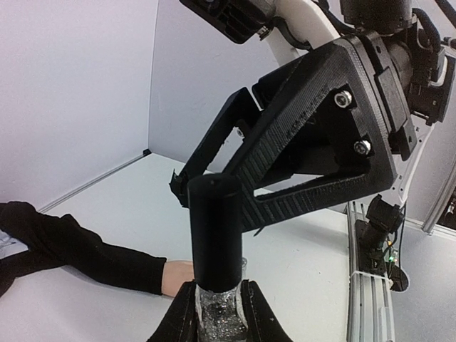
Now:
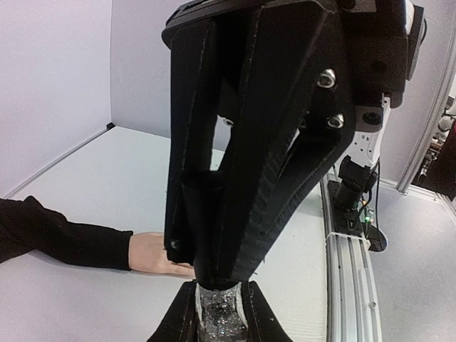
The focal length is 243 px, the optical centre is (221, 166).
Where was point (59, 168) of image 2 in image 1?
[95, 189]
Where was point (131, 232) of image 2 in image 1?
[165, 259]
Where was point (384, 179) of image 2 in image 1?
[410, 219]
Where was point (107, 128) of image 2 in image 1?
[144, 154]
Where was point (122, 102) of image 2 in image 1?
[160, 131]
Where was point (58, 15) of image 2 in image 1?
[104, 42]
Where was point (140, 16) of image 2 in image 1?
[181, 48]
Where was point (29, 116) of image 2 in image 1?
[70, 136]
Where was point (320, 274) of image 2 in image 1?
[341, 311]
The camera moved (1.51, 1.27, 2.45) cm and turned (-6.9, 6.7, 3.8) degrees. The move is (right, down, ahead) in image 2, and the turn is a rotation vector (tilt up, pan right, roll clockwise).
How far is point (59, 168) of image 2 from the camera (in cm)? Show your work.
Same point in image 1: (95, 189)
Lens distortion: too large to triangulate
Depth by eye ≈ 55.5 cm
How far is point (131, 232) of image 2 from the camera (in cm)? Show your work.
Same point in image 1: (165, 259)
Lens distortion: too large to triangulate
Depth by eye ≈ 39.1 cm
